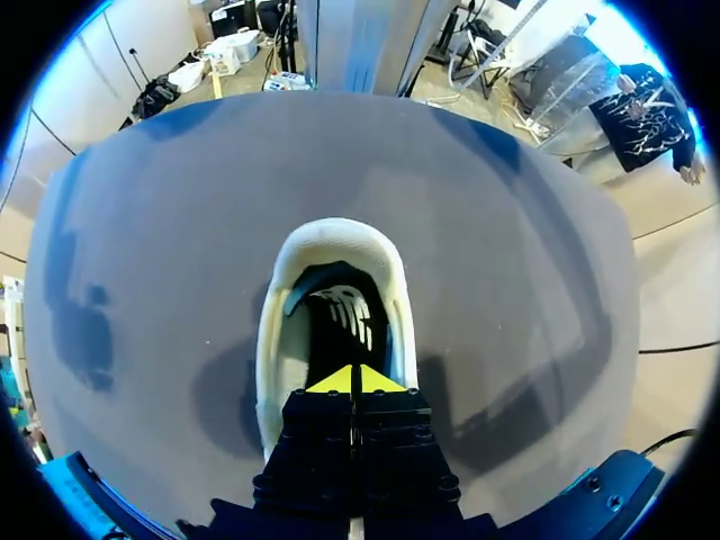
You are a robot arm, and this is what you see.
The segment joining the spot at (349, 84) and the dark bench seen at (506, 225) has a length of 52.5 cm.
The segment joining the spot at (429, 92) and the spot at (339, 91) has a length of 158.0 cm.
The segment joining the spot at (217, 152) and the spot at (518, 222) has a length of 35.4 cm.
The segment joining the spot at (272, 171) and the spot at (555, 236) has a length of 35.8 cm.
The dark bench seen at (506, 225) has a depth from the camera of 22.8 cm.
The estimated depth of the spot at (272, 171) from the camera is 20.6 cm.
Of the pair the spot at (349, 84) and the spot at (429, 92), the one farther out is the spot at (429, 92).
